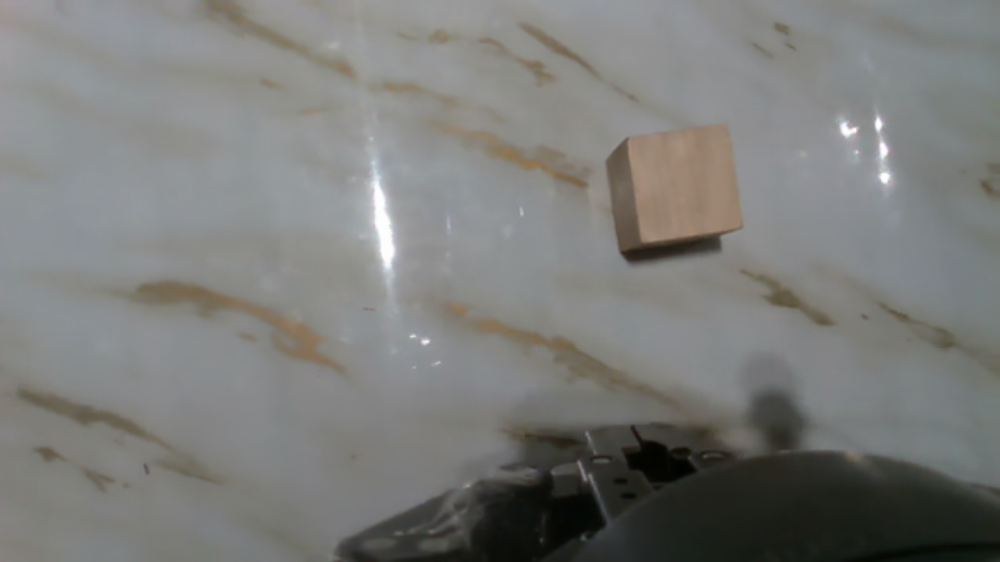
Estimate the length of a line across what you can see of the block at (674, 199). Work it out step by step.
Actual span ≈ 5.1 cm
Opposite edges: (665, 133), (681, 241)
Apparent span = √((681 - 665)² + (241 - 133)²) = 109 px
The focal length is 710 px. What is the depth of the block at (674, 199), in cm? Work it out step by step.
Distance = focal length · actual span / apparent span = 710 · 5.1 / 109 = 33.2 cm
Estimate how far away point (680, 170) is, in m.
0.33
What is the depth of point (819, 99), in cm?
38.7
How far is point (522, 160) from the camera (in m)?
0.37
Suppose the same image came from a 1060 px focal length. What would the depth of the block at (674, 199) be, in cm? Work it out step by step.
Distance = focal length · actual span / apparent span = 1060 · 5.1 / 109 = 49.6 cm
